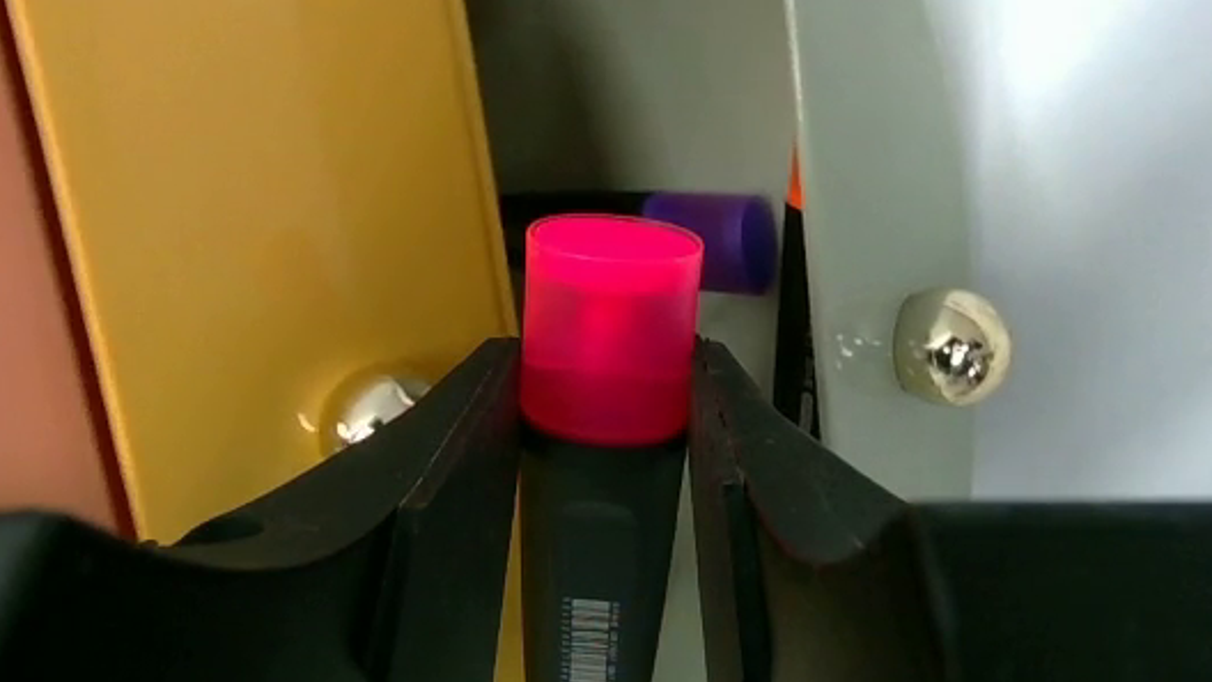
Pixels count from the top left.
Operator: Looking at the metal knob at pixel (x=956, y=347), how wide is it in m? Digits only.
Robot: 0.02
